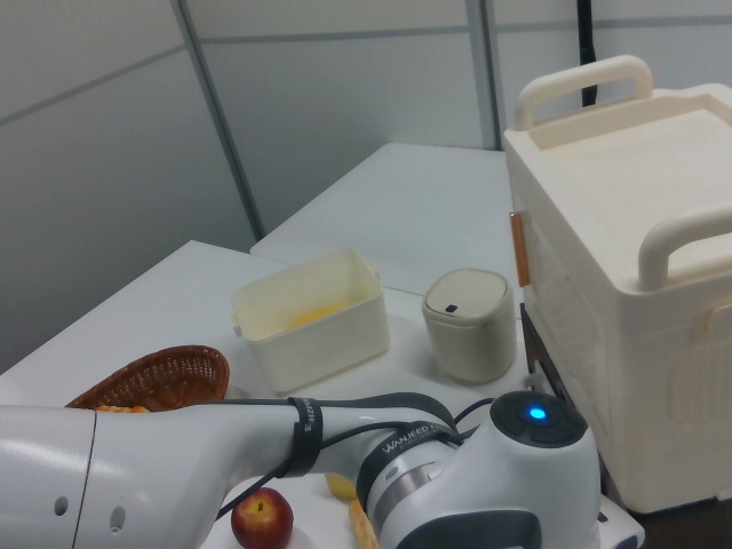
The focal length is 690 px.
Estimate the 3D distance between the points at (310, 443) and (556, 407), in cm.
19.4
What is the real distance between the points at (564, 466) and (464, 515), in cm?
7.8
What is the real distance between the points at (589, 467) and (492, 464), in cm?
7.2
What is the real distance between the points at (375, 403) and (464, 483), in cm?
12.5
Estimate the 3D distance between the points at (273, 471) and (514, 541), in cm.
19.3
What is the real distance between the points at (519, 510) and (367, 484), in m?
0.12
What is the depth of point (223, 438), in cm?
47.6
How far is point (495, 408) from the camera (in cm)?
52.1
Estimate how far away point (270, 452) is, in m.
0.54
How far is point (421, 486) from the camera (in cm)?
50.9
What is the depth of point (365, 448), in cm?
57.2
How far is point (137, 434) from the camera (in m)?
0.43
